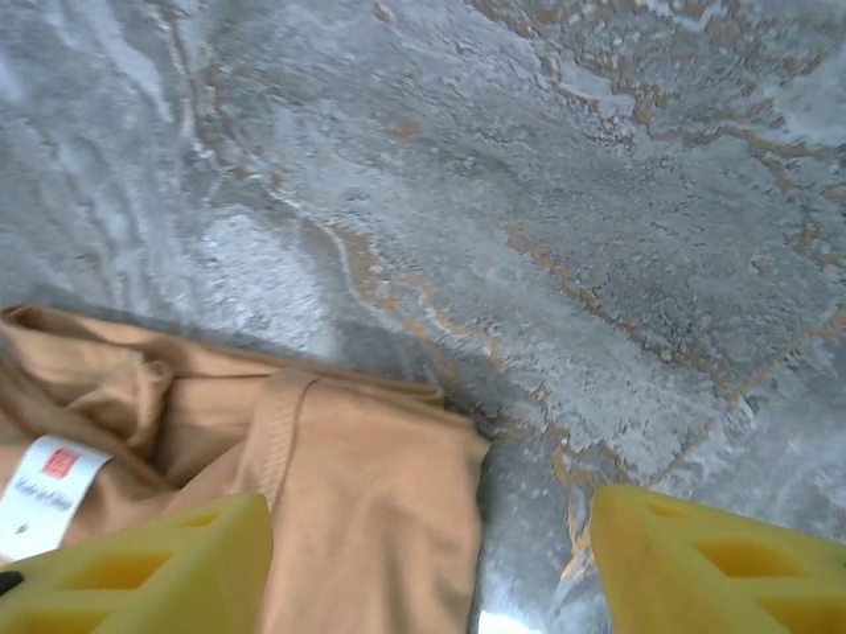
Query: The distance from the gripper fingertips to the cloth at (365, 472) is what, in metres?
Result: 0.059 metres away.
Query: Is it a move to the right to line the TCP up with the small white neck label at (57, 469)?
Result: no
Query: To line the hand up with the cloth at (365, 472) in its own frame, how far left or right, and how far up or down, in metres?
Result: The in-plane displacement from the gripper axis to the cloth at (365, 472) amounts to 0.018 metres to the left and 0.032 metres down.
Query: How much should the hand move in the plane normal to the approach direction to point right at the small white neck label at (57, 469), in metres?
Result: Move the gripper 0.114 metres to the left and 0.038 metres down.
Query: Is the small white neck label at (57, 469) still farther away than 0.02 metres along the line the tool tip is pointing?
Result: yes
